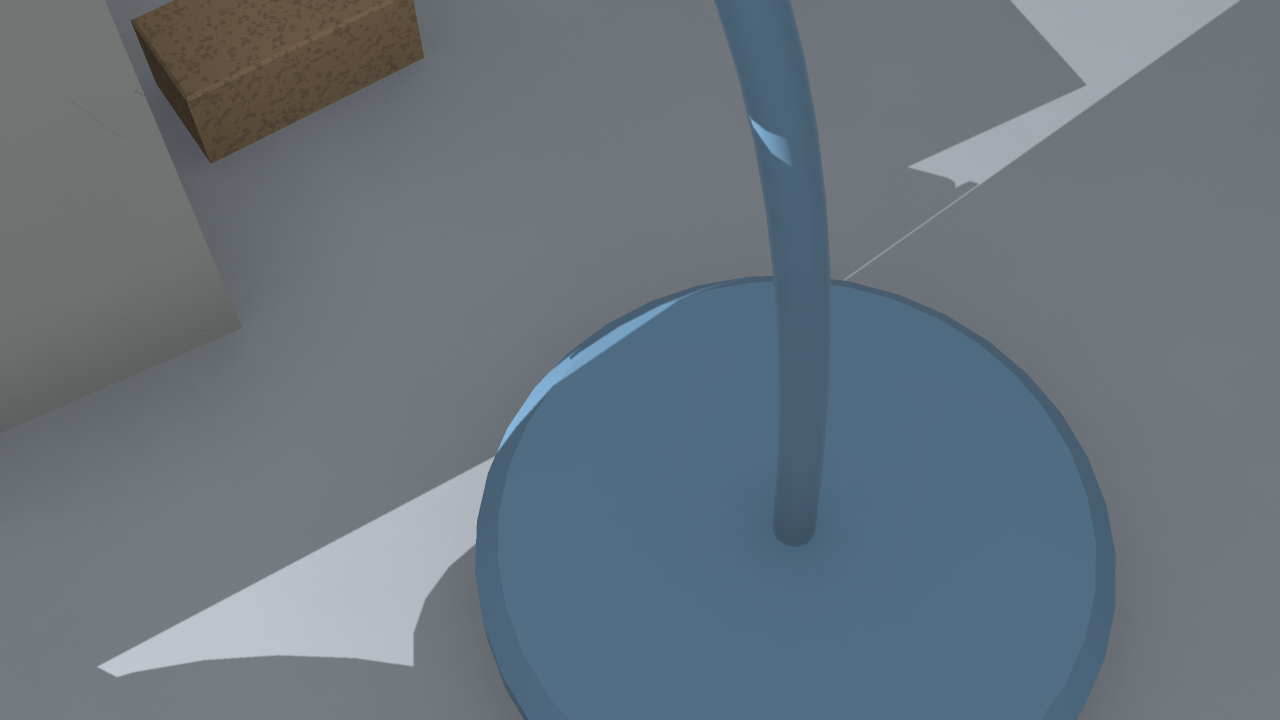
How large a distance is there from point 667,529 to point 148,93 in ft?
0.611

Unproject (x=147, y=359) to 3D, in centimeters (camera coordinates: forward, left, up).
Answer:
(36.7, 11.1, 0.0)

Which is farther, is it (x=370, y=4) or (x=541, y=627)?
(x=370, y=4)

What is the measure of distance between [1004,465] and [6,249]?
0.204 meters

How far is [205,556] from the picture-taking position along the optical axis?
345 mm

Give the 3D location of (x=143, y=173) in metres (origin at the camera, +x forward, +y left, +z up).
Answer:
(0.322, 0.098, 0.037)

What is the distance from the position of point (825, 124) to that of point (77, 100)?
0.182m

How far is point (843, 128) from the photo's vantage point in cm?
40.3

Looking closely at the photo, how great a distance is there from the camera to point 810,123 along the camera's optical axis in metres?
0.212

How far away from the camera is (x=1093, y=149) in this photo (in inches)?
15.66

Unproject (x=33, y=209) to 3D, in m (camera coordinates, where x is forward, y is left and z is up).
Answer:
(0.315, 0.117, 0.029)

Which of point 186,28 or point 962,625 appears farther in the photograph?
point 186,28

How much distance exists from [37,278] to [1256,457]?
259 mm

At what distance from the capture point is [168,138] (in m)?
0.405

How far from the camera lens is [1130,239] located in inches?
15.10

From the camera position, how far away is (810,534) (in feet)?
1.056

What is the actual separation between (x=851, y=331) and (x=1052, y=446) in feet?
0.159

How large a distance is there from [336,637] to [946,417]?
13.4cm

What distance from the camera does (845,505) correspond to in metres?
0.328

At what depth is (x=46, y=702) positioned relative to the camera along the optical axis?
0.329m
